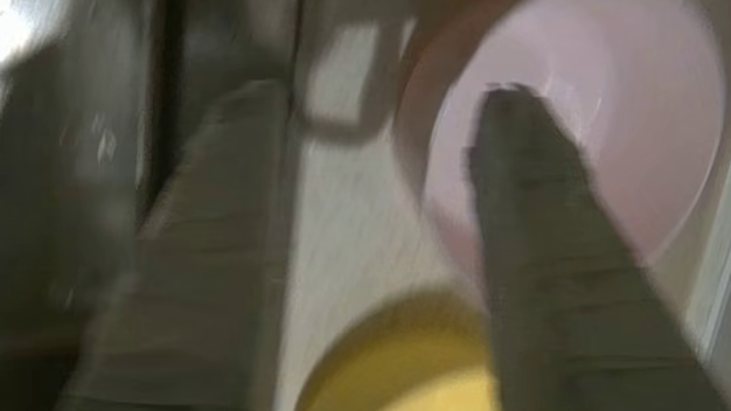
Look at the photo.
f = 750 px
| pink bowl (x, y) | column 584, row 110 |
| pixel column 314, row 118 to pixel column 410, row 361 dist | 4.4 inches |
